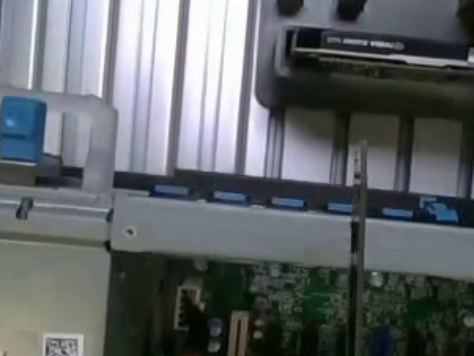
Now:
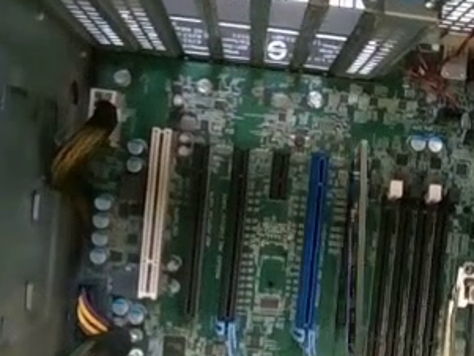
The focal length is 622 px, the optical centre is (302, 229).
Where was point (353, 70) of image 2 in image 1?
hidden
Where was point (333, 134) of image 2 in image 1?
[391, 310]
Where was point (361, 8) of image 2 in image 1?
hidden
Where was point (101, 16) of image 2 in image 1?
hidden
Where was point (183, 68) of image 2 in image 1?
hidden
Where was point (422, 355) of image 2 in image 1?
out of view
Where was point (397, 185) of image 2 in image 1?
out of view
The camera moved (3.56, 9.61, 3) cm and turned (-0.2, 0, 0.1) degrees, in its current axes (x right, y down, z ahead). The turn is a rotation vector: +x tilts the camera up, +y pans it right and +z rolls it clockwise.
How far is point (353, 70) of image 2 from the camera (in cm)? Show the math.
Same point in image 1: hidden, so can't triangulate
Estimated depth ~ 30.8 cm
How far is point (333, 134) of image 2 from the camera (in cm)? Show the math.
Same point in image 1: (391, 310)
Lens distortion: small
Corrected for the turn = (391, 310) rotated by (0.2, 0, -0.1) degrees = (391, 308)
Disparity in y = 308 - 134 = 174 px
Pixels from centre = 308 - 229 = 79 px
Depth = (focal length * move down - pixels from centre * move ahead) / disparity = (622 * 9.61 - 79 * 3) / 174 = (5977.42 - 237) / 174 = 5740.42 / 174 = 33.0 cm
